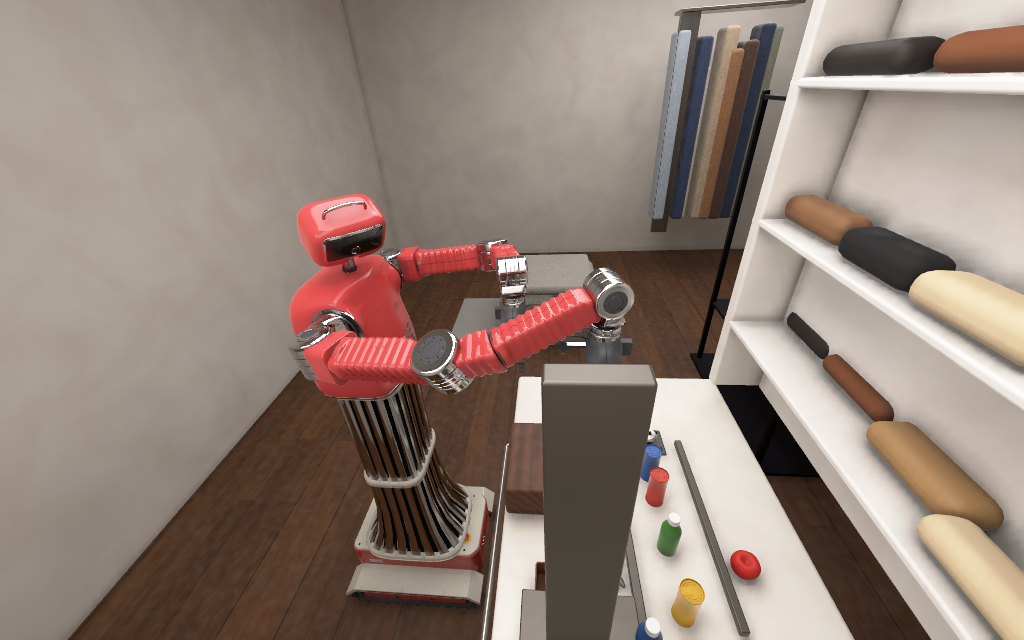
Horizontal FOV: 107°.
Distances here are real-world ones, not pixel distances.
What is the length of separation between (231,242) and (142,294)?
24.78 inches

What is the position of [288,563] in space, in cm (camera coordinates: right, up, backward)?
(-102.9, -112.1, -176.6)

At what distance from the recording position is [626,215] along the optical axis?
14.614ft

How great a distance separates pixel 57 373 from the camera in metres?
1.530

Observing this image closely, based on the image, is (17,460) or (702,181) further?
(702,181)

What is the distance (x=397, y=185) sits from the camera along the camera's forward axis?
4.493m

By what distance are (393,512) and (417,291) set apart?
288.1 cm

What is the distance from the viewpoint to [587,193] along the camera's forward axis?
171.67 inches

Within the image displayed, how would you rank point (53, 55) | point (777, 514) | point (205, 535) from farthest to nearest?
1. point (205, 535)
2. point (53, 55)
3. point (777, 514)

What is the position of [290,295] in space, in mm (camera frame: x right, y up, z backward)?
(-1676, 185, -2902)

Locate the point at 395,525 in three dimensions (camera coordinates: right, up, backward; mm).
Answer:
(-443, -782, -1459)

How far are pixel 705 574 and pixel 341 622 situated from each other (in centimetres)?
149.3

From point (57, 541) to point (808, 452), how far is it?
2.688m

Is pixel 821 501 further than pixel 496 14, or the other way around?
pixel 496 14

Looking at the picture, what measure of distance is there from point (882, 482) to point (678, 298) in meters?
3.145

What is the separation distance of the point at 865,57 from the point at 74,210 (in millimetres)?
2598

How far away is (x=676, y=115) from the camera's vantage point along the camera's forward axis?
3.256m

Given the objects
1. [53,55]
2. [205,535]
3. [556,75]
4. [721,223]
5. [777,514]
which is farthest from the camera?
[721,223]

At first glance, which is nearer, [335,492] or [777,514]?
[777,514]

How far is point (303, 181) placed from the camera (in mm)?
3059

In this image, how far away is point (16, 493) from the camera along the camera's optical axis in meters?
1.412

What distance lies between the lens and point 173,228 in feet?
6.571

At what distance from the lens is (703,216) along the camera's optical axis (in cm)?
366.8
